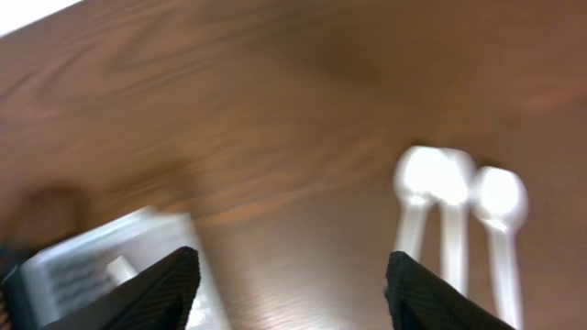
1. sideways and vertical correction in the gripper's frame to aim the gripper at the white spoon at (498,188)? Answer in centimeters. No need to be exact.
22 right and 8 down
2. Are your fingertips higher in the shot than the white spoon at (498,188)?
no
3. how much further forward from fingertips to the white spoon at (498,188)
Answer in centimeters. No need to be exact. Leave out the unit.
21
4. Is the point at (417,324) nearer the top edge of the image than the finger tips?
no
